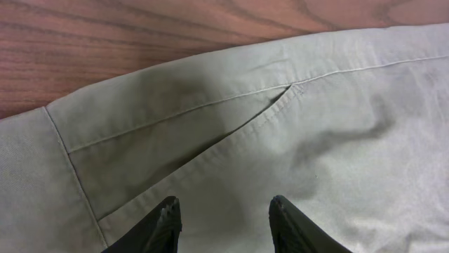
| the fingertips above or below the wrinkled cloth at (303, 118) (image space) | below |
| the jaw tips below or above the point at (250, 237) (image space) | above |
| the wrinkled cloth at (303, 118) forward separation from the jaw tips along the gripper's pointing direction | 10.2 cm |
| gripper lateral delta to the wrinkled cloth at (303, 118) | right by 6.4 cm |
